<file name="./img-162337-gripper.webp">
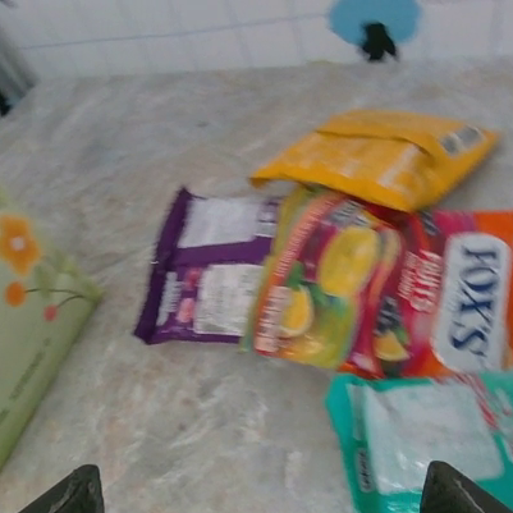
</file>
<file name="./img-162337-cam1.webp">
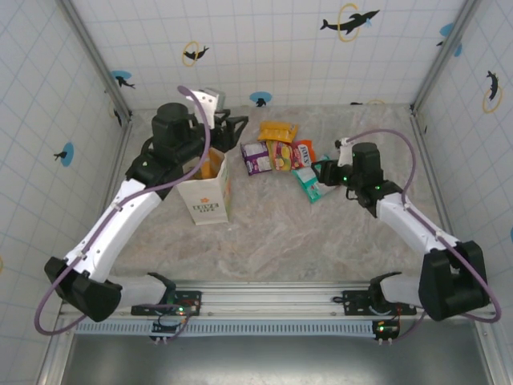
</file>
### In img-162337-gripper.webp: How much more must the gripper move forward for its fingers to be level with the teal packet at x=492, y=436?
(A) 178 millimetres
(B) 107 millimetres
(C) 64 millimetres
B

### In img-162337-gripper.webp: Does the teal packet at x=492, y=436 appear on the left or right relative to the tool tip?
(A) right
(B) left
A

